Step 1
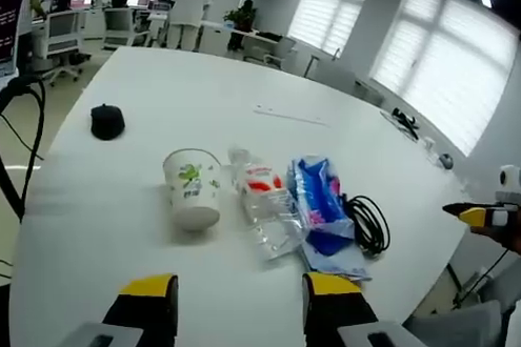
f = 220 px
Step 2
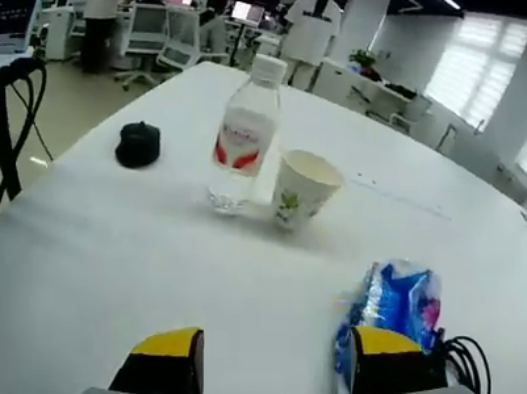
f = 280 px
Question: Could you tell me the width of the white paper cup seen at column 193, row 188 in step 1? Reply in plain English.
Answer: Edge to edge, the white paper cup seen at column 193, row 188 in step 1 spans 2.2 in.

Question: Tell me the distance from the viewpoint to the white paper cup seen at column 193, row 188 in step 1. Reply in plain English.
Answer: From the lens, the white paper cup seen at column 193, row 188 in step 1 is about 9.2 in away.

